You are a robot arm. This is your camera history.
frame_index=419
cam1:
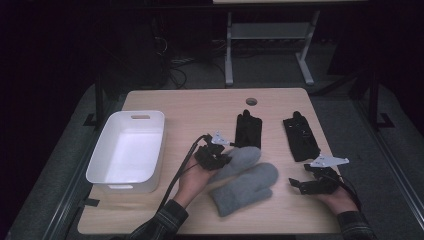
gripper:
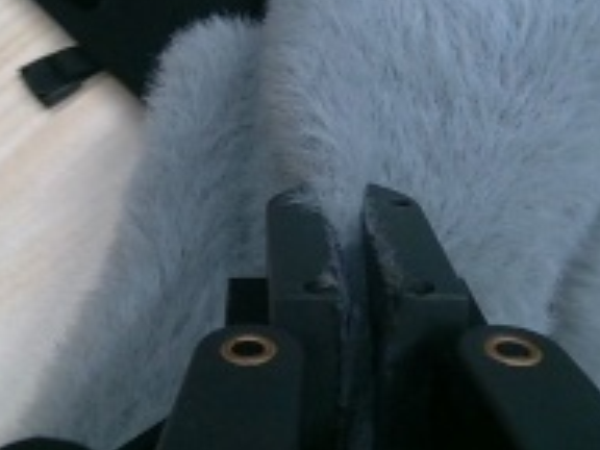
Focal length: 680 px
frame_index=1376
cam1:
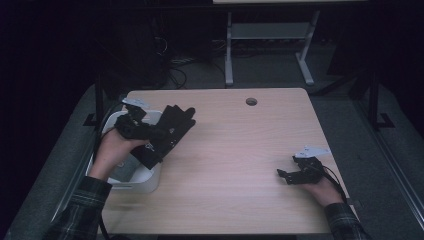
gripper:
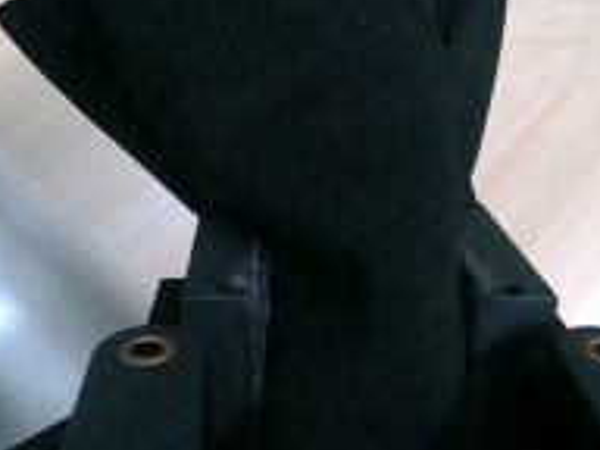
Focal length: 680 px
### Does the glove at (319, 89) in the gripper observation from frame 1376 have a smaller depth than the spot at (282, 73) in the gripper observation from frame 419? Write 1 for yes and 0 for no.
1

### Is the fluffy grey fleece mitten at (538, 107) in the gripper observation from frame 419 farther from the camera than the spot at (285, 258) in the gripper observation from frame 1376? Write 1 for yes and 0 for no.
1

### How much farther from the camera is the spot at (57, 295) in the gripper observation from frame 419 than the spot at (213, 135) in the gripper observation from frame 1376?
7.1 cm

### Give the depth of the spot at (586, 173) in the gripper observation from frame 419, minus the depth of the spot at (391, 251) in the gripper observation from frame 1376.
5.1 cm

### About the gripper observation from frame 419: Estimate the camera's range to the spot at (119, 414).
About 13.0 cm

